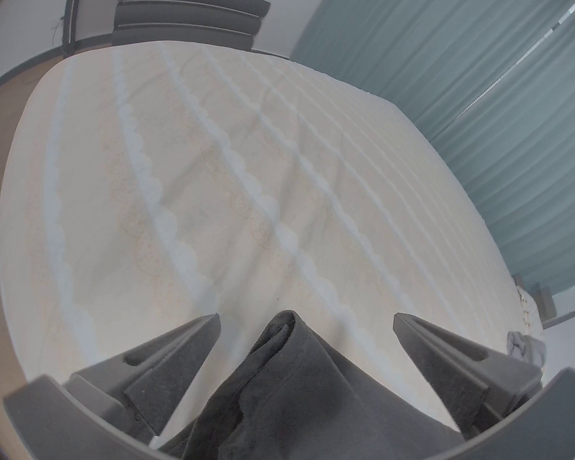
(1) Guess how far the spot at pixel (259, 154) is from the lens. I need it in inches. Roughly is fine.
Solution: Around 7 inches
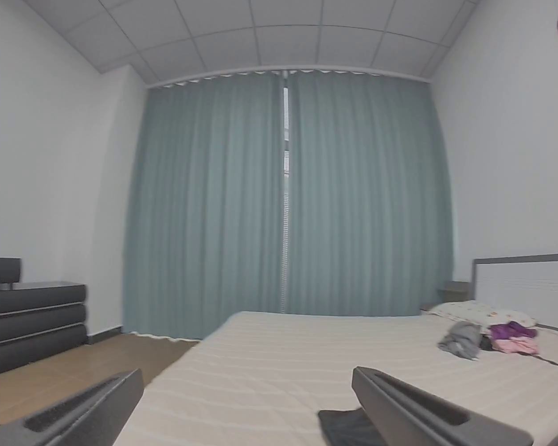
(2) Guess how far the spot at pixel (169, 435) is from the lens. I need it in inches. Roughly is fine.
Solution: Around 11 inches
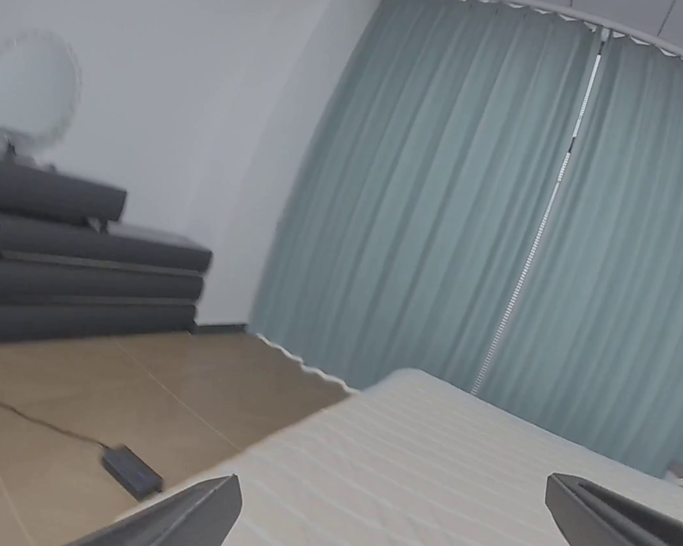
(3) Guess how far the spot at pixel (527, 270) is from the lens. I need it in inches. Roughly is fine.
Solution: Around 66 inches
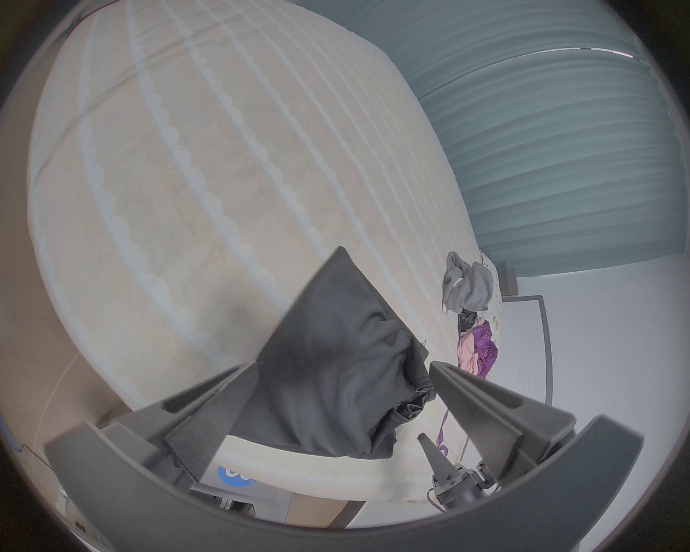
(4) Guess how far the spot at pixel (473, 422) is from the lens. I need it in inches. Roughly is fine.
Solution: Around 2 inches
